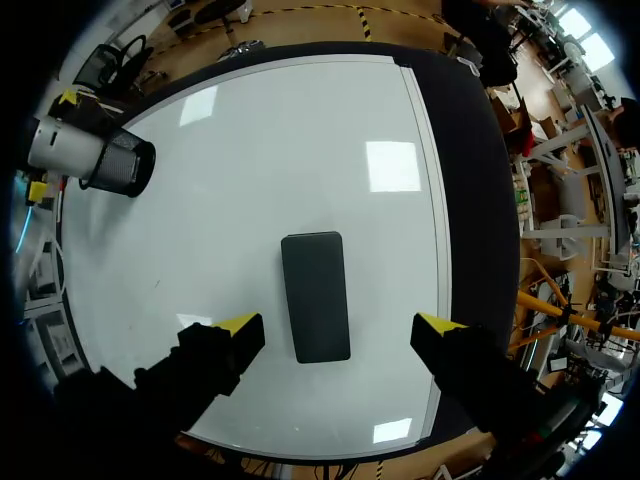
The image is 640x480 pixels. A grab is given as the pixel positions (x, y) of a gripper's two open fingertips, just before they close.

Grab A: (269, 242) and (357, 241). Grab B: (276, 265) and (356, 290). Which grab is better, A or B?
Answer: B

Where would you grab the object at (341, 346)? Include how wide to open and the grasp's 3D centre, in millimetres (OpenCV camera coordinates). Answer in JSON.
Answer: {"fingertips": [[281, 297], [355, 291]], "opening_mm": 69, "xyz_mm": [-13, 49, 187]}

